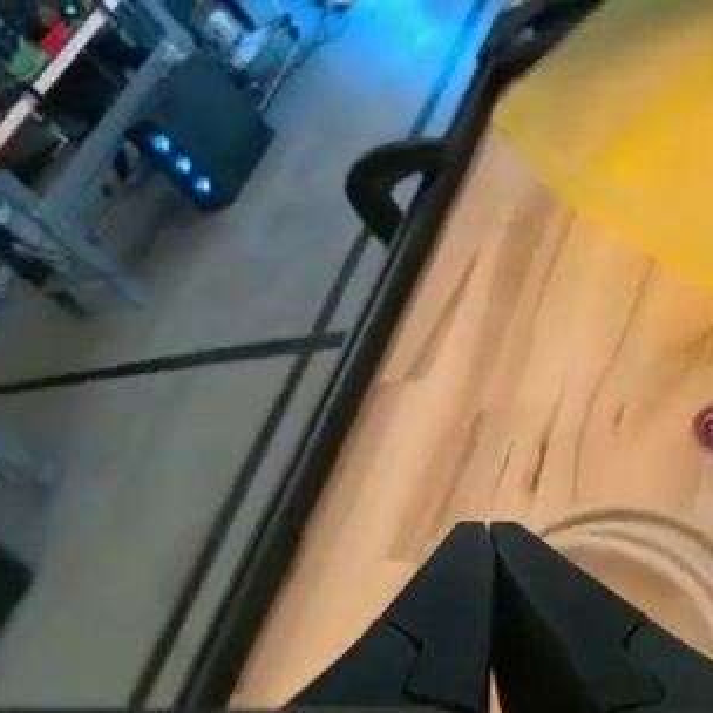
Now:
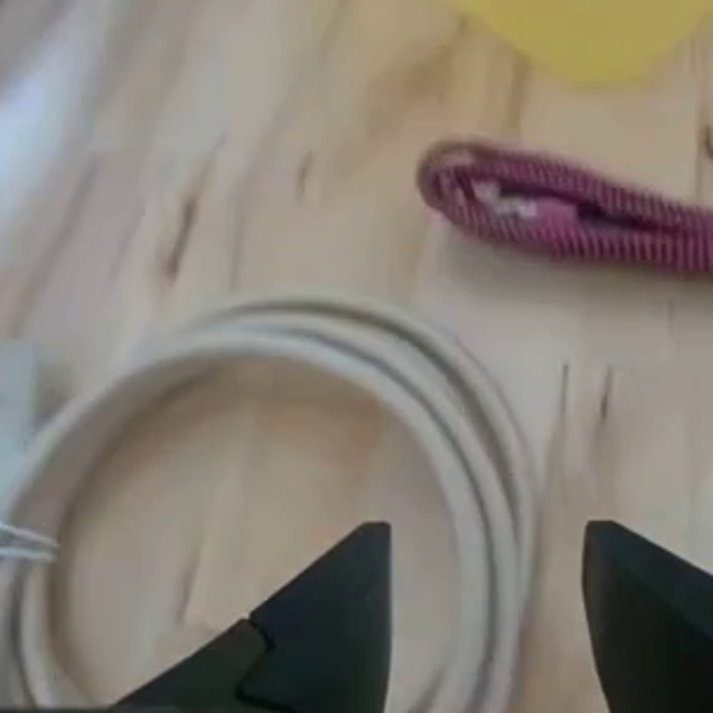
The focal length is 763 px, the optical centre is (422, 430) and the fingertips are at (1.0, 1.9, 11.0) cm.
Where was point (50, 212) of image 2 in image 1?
[454, 449]
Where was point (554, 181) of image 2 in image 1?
out of view
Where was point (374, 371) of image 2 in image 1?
[668, 560]
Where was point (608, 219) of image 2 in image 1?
out of view
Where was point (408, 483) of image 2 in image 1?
[692, 634]
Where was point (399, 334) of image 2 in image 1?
[686, 533]
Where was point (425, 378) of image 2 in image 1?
[704, 564]
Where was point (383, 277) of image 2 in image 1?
[674, 492]
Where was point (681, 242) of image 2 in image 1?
out of view
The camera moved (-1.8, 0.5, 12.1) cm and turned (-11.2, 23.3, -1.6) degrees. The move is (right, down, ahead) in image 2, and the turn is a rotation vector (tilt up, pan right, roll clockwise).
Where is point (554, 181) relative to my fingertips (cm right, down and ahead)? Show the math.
In image 1: out of view, so can't triangulate
Estimated depth ≈ 19.4 cm
Right of the camera = (x - centre x) × depth / focal length = (554 - 422) × 19.4 / 763 = 3.4 cm
Down from the camera = (y - centre y) × depth / focal length = (181 - 430) × 19.4 / 763 = -6.3 cm
Offset = (right, down, depth) - fingertips = (3.4, -6.3, 19.4) - (1.0, 1.9, 11.0) = (2.4, -8.2, 8.4) cm
Is that point where the fingertips would close? no
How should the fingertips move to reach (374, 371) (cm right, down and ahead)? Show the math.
In image 1: (668, 560)
Lens distortion: small
Without the rotation = (668, 560) rotated by (11.2, -23.3, 1.6) degrees = (346, 407)
Parallax in y = 407 - 371 = 36 px
Pixels from centre = 407 - 430 = -23 px
Depth = (focal length × move down - pixels from centre × move ahead) / parallax = (763 × 0.5 - (-23) × 12.1) / 36 = (381.5 - (-278.3)) / 36 = 659.8 / 36 = 18.3 cm
Right of the camera = (x - centre x) × depth / focal length = (374 - 422) × 18.3 / 763 = -1.2 cm
Down from the camera = (y - centre y) × depth / focal length = (371 - 430) × 18.3 / 763 = -1.4 cm
Offset = (right, down, depth) - fingertips = (-1.2, -1.4, 18.3) - (1.0, 1.9, 11.0) = (-2.2, -3.3, 7.3) cm
Is that point where the fingertips would close? no
